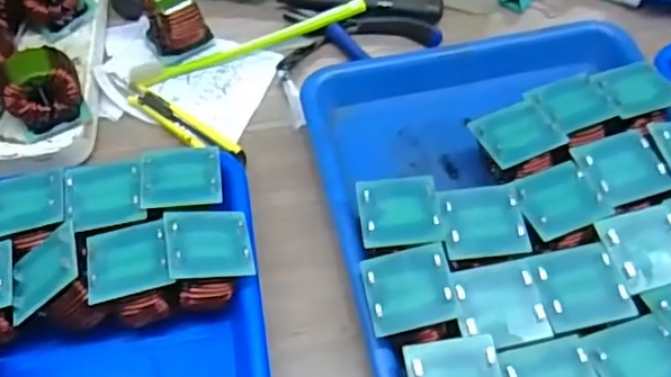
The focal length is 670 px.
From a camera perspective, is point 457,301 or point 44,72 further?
point 44,72

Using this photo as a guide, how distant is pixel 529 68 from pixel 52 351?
38.3 cm

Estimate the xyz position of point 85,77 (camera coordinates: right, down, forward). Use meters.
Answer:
(-0.184, -0.082, 0.487)

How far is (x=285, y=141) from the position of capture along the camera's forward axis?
483 millimetres

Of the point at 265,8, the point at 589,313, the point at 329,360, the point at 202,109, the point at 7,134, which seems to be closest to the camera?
the point at 589,313

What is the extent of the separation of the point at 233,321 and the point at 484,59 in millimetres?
268

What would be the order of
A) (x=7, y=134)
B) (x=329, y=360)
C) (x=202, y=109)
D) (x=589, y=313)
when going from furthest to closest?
1. (x=202, y=109)
2. (x=7, y=134)
3. (x=329, y=360)
4. (x=589, y=313)

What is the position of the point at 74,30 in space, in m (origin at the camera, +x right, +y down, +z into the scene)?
(-0.199, -0.120, 0.505)

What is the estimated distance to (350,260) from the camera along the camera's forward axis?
0.394 m

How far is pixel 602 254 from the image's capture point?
36.8cm

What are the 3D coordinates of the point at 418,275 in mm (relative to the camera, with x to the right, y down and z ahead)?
(45, 47, 363)

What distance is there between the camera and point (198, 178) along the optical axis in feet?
1.311

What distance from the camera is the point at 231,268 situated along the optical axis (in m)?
0.374

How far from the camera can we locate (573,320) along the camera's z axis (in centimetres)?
34.9

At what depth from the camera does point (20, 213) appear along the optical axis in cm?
39.2

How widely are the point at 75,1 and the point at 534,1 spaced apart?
373mm

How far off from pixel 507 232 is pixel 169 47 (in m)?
0.292

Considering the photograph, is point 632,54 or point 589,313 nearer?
point 589,313

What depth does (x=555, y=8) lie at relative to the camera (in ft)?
1.868

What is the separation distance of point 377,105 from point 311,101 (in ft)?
0.185

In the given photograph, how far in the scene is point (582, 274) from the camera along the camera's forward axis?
36.4 cm

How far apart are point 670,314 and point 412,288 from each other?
0.136m

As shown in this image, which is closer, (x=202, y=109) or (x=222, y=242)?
(x=222, y=242)
